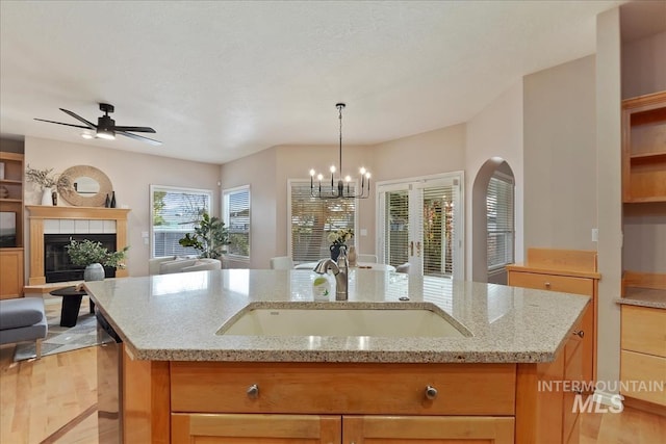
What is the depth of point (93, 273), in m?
4.03
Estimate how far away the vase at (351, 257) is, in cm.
392.4
